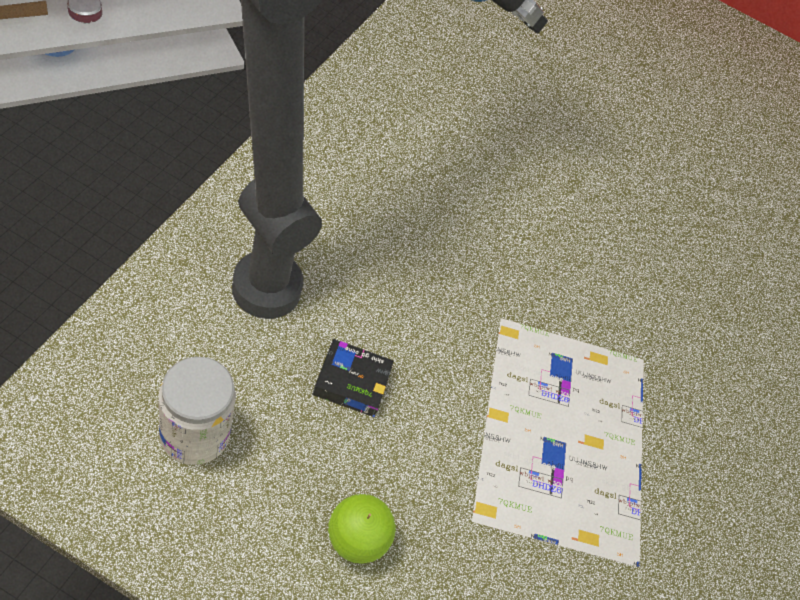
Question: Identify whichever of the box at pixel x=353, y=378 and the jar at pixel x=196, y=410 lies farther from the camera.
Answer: box

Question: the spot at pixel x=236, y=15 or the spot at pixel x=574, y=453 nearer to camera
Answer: spot at pixel x=574, y=453

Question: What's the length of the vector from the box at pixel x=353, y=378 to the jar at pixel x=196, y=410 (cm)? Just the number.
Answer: 22.8

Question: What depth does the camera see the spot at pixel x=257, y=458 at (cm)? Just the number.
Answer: 99.1

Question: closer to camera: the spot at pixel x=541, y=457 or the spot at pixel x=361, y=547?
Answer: spot at pixel x=361, y=547

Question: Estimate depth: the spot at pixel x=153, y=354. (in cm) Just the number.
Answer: 103.3

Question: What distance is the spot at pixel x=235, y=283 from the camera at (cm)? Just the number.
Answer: 107.6

